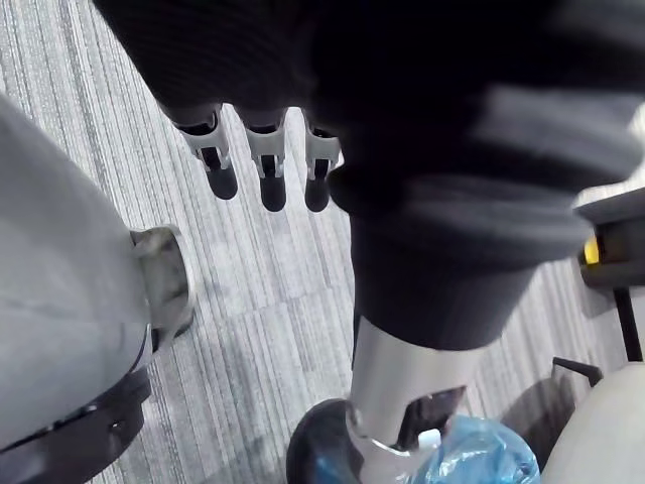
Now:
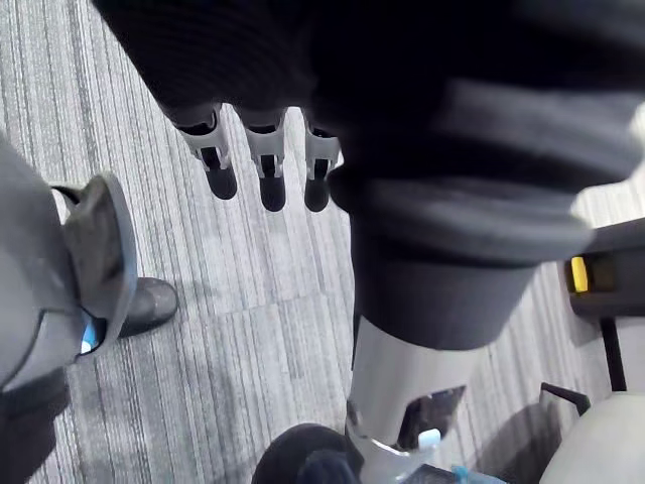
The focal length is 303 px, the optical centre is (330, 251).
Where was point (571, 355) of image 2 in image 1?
[584, 327]
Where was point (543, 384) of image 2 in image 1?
[555, 359]
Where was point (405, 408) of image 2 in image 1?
on the gripper
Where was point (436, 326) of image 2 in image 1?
on the gripper
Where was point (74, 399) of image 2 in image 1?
hidden
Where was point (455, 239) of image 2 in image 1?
on the gripper
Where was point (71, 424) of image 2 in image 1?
hidden
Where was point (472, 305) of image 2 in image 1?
on the gripper
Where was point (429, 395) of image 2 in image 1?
on the gripper
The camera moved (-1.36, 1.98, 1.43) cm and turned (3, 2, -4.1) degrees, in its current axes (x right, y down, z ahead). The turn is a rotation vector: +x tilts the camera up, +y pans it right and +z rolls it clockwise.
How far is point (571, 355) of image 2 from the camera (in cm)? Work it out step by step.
In image 1: (584, 327)
Lens distortion: small
Corrected for the turn = (584, 327) rotated by (-3, -2, 4.1) degrees = (564, 359)
Shift in x = 564 - 571 = -7 px, too small to triangulate
Depth by eye ≈ 90.2 cm
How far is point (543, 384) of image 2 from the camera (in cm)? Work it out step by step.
In image 1: (555, 359)
Lens distortion: small
Corrected for the turn = (555, 359) rotated by (-3, -2, 4.1) degrees = (535, 390)
Shift in x = 535 - 543 = -8 px, too small to triangulate
Depth by eye ≈ 80.1 cm
